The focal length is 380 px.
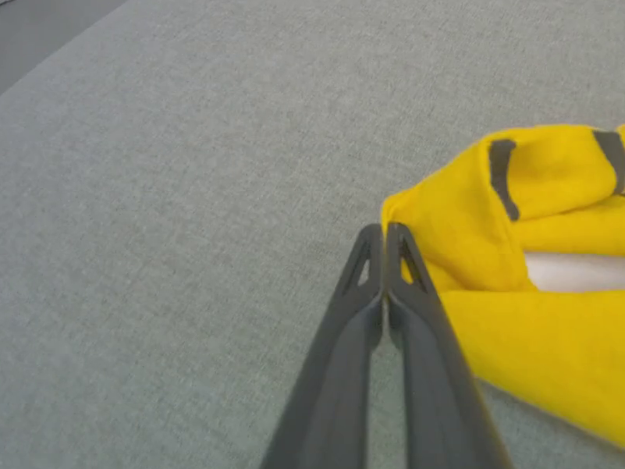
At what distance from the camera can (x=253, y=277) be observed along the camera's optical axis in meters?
0.180

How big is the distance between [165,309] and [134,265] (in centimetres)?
2.9

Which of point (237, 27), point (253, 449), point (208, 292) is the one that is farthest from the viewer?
point (237, 27)

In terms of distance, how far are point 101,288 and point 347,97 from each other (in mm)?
160

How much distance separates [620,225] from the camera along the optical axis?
0.479ft

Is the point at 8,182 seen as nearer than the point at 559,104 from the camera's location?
No

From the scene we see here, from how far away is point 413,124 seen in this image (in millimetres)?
200

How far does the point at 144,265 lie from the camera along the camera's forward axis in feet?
0.639

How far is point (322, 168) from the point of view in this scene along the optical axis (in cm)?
19.7

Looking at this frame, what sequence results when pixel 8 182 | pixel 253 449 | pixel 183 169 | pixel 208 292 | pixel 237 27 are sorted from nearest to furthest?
pixel 253 449 → pixel 208 292 → pixel 183 169 → pixel 8 182 → pixel 237 27

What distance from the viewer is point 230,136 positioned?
21.9cm

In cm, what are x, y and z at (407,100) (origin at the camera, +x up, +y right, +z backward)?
(7.7, 5.4, -21.0)

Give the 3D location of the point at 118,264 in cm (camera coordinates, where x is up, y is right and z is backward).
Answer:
(-1.4, -9.1, -19.8)

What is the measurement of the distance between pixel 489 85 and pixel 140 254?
0.682 ft

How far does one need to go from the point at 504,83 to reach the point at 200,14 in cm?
23.2

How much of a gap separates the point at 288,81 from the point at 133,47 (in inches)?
5.20

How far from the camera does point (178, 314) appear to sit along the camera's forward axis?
18.1 cm

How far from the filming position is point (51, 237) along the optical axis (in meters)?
0.215

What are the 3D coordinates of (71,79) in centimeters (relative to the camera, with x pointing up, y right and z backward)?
(10.8, -16.6, -28.1)

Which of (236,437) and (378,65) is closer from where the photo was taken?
(236,437)

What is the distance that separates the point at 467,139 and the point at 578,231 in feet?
0.233

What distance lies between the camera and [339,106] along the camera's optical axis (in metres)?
0.216

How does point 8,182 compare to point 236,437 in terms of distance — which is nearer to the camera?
point 236,437
